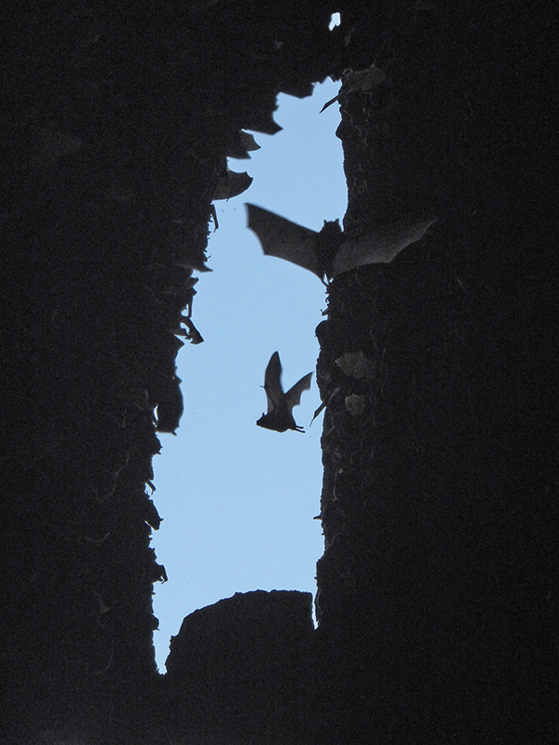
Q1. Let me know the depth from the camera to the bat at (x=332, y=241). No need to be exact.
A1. 1.7 m.

